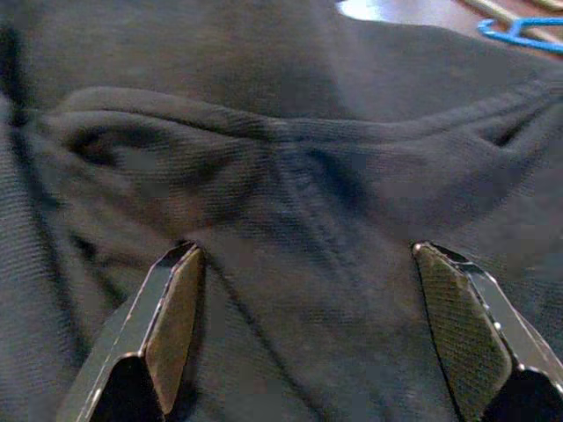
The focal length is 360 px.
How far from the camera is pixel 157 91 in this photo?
90 mm

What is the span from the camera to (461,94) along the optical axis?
125mm

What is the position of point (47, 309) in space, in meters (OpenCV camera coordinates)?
(-0.054, 0.022, 0.082)

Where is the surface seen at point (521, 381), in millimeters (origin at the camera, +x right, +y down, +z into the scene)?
(41, 30, 63)

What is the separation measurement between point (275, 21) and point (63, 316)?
0.087 meters

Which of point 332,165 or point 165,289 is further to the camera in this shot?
point 332,165

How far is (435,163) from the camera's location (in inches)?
4.29

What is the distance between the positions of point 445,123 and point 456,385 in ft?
0.248

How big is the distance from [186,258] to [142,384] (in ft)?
0.096

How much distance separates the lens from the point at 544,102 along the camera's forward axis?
0.402 feet

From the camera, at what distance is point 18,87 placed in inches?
4.04

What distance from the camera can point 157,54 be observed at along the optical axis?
0.302 feet

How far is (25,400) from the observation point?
7.4 centimetres

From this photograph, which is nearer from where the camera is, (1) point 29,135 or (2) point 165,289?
(2) point 165,289

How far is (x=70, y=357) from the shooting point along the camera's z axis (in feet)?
0.271

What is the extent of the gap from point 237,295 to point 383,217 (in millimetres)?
46

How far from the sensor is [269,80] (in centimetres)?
9.1

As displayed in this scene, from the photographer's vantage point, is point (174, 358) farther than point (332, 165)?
No

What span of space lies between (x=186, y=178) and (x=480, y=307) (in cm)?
7.2

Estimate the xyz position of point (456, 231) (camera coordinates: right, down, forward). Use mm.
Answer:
(53, 6, 111)

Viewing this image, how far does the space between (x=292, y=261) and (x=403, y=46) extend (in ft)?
0.322
